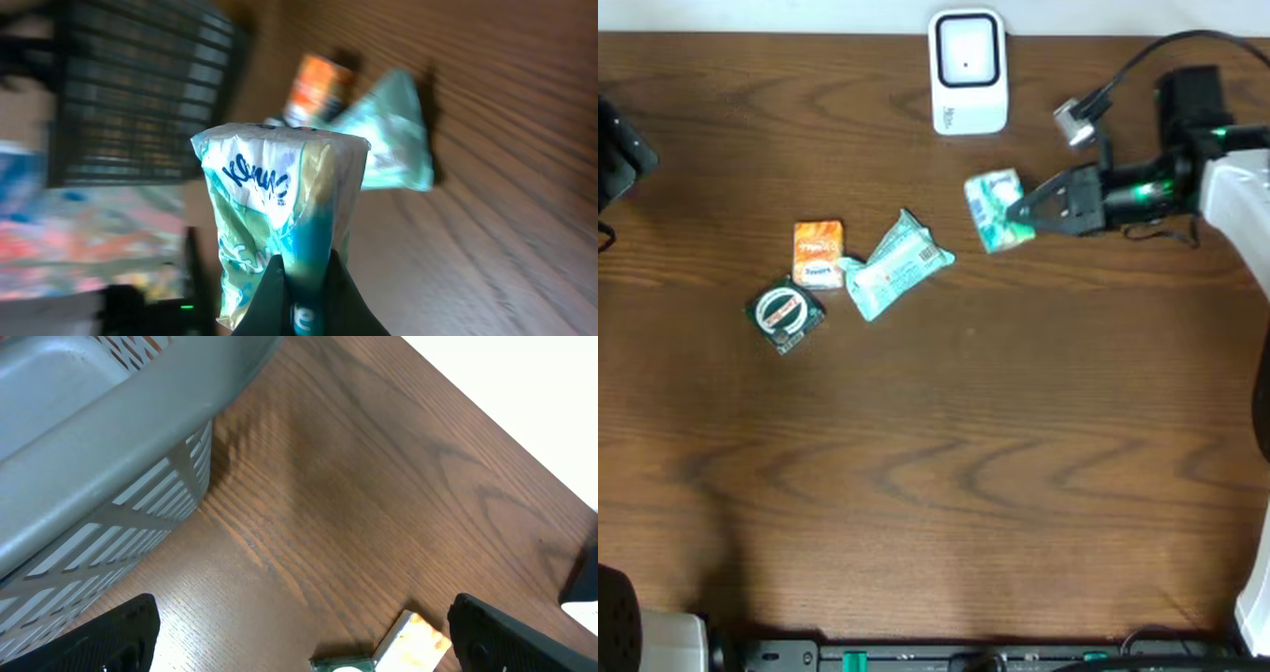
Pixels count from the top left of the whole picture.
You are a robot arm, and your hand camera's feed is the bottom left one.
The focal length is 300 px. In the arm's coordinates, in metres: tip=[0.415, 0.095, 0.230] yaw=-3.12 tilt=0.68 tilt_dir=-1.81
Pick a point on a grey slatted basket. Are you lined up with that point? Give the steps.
Grey slatted basket: pixel (112, 420)
Spot straight below the gripper: (254, 578)
Offset right in the image ≈ -0.054 m
Offset up in the image ≈ 0.052 m
Image right, in the arm's axes = (cos(yaw), sin(yaw)) = (cos(-3.12), sin(-3.12)) = (-1.000, -0.022)
Image up, in the arm's axes = (-sin(yaw), cos(yaw)) = (0.022, -1.000)
Move = offset right × image right + offset up × image up = -0.054 × (-1.000, -0.022) + 0.052 × (0.022, -1.000) = (0.055, -0.051) m
New position = tip + move = (0.415, 0.095) + (0.055, -0.051) = (0.470, 0.044) m
Distance to move = √(0.055² + (-0.051)²) = 0.075 m
Lined up (within 0.02 m)? 0.075 ≥ 0.02, so no
